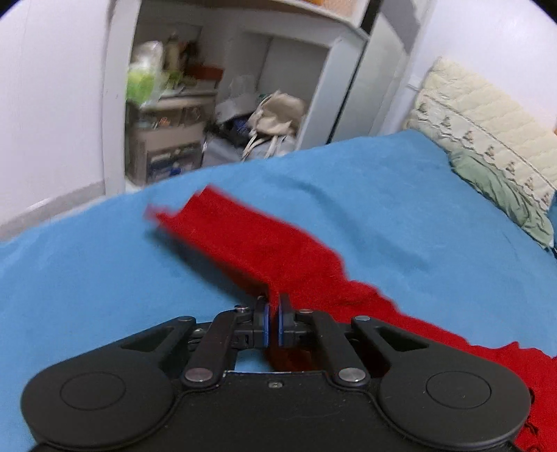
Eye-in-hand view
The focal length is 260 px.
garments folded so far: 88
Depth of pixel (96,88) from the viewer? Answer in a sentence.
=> In camera coordinates, pixel (96,88) has a depth of 47.2 centimeters.
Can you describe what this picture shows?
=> A black gripper is held over a red piece of cloth lying on a blue surface, with pale quilted fabric to the right and cluttered shelves in the background.
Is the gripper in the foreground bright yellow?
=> No, the gripper is black.
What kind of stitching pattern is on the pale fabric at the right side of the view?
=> a quilted pattern
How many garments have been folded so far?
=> 88 garments
